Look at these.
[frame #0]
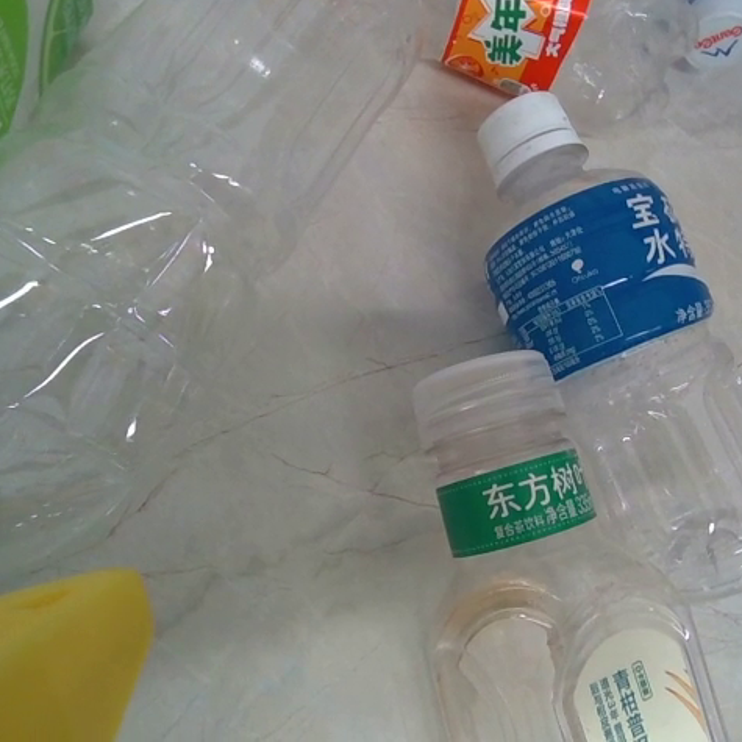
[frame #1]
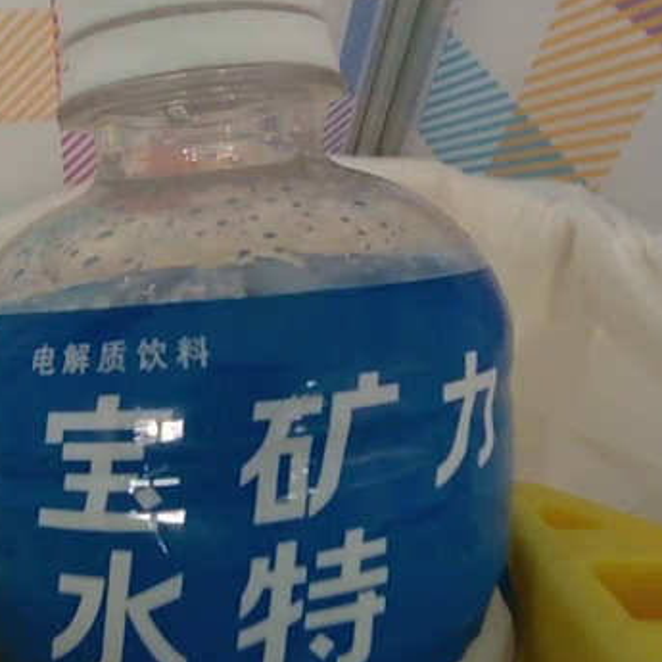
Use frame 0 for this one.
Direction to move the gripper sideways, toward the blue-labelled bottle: right.
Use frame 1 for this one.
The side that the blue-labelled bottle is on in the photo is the left.
